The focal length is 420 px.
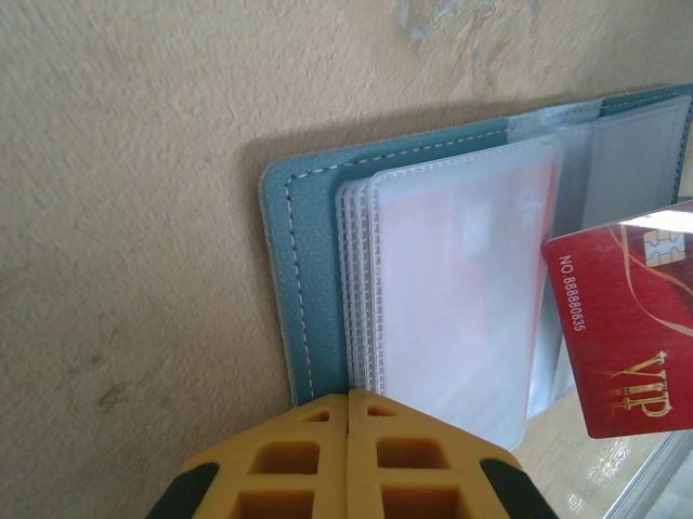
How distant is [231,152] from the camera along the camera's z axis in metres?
0.068

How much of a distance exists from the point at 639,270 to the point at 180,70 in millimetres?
110

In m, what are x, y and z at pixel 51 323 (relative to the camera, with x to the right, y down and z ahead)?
(-0.043, 0.010, 0.061)

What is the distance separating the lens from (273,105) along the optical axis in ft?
0.229

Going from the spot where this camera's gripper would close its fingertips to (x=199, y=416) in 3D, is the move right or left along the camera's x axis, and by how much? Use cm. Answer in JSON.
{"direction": "left", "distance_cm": 2.8}

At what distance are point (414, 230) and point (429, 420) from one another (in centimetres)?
3.5

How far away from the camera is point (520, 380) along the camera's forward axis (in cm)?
11.8

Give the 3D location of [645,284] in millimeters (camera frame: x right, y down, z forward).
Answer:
(76, 7, 105)

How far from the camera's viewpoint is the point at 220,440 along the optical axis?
0.275ft

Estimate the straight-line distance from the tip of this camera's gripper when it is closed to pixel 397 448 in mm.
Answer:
23

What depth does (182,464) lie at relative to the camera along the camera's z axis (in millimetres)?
81

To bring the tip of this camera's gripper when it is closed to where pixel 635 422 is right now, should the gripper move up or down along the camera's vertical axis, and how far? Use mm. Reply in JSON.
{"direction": "down", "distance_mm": 18}

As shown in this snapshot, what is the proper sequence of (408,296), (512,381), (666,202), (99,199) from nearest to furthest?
(99,199), (408,296), (512,381), (666,202)

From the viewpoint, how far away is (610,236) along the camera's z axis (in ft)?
0.327

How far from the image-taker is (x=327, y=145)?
78mm

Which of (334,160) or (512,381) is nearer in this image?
(334,160)

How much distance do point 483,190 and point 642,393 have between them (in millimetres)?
91

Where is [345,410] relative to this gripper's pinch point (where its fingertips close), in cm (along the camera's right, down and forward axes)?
(0.0, -0.4, -1.2)

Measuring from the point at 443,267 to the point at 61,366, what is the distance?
0.229 ft

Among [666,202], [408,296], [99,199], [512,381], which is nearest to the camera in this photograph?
[99,199]

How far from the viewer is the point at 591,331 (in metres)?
0.116

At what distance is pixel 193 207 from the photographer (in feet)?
0.222

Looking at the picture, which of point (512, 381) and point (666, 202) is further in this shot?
point (666, 202)

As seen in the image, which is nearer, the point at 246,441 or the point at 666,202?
the point at 246,441

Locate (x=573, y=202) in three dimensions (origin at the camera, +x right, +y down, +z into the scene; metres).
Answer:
(0.064, -0.015, 0.116)

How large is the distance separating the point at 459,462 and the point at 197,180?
0.195 ft

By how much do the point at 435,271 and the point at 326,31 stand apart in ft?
0.162
